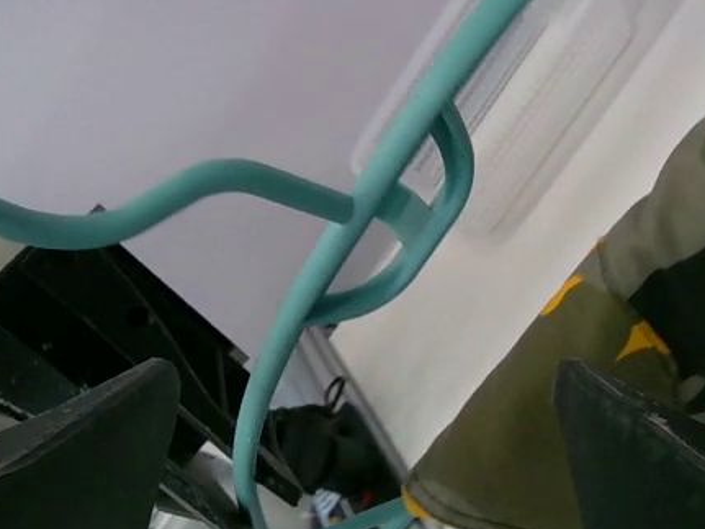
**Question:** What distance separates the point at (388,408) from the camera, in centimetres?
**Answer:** 75.6 cm.

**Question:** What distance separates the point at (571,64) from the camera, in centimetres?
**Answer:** 66.4 cm.

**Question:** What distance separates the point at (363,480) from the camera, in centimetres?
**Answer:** 71.2 cm.

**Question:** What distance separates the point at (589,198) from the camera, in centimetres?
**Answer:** 65.3 cm.

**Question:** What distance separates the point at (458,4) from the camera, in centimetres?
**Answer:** 84.1 cm.

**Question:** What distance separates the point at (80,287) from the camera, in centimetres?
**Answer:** 22.0 cm.

